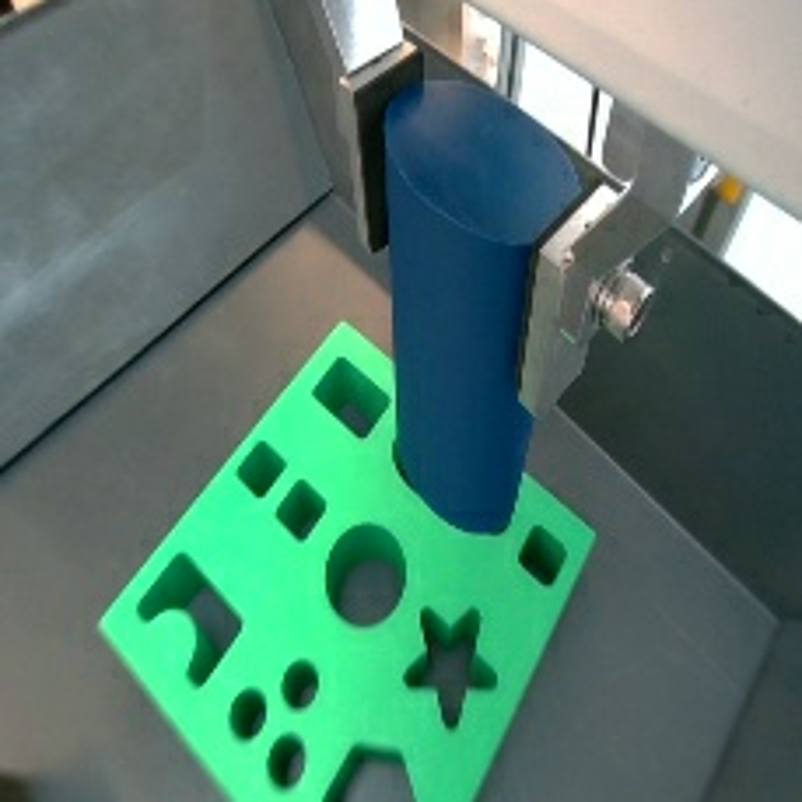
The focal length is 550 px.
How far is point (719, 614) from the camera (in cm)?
39.9
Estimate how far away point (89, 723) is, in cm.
35.8
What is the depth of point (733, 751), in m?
0.356
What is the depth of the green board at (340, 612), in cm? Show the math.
Physical size ~ 22.8 cm
Edge pixels: (201, 497), (498, 742)
Apparent size = sqrt((498 - 201)**2 + (742 - 497)**2) = 385 px
Depth = focal length * physical size / apparent size = 550 * 22.8 / 385 = 32.6 cm
